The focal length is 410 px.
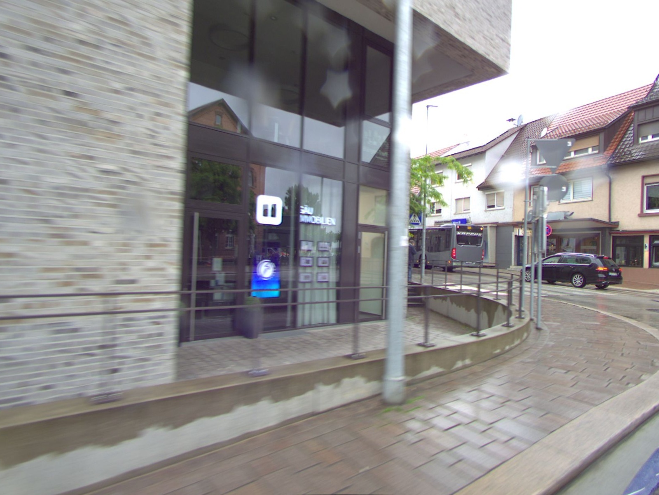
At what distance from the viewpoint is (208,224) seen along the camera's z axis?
1656 cm

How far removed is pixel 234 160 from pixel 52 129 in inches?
182

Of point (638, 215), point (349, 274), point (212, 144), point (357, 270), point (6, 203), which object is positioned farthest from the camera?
point (638, 215)

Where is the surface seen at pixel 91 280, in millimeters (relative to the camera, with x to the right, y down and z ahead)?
(-2340, 311, 4129)

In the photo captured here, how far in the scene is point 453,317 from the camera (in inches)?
471

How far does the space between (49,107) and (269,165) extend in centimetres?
553

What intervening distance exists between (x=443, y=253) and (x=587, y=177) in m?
9.58

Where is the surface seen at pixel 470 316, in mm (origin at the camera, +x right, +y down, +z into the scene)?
(3846, 1802, 10967)

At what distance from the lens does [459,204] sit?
111 ft

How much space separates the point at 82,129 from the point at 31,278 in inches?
55.9

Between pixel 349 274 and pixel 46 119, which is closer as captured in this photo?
pixel 46 119

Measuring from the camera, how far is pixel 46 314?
3.82 meters

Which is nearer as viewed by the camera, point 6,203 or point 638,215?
point 6,203

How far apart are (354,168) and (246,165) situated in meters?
3.10

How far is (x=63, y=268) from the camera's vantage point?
13.0ft

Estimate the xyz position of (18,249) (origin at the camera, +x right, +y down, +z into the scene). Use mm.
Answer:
(-2772, 15, 3766)

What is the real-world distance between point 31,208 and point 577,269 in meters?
19.1

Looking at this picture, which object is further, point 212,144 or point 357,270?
point 357,270

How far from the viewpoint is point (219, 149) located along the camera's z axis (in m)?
8.24

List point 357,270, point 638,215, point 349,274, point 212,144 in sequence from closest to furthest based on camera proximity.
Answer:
1. point 212,144
2. point 349,274
3. point 357,270
4. point 638,215

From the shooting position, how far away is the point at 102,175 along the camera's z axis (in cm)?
416

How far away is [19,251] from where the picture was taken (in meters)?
3.76

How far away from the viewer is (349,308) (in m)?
10.3
